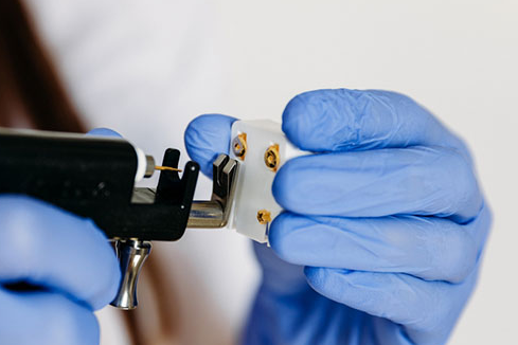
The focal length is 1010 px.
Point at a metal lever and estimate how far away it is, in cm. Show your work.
Pixel: (129, 270)
Edge pixels: (124, 308), (135, 239)
Size in the image = √((135 − 124)² + (308 − 239)²) = 70 px
Actual size ≈ 2.7 cm
Depth = focal length × actual size / size in the image = 1010 × 2.7 / 70 = 39.0 cm
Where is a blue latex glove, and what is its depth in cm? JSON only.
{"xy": [357, 246], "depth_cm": 40.1}
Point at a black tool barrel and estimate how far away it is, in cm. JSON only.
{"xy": [25, 164], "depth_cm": 35.1}
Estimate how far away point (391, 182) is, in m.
0.402
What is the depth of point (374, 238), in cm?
40.4
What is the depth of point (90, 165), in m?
0.359
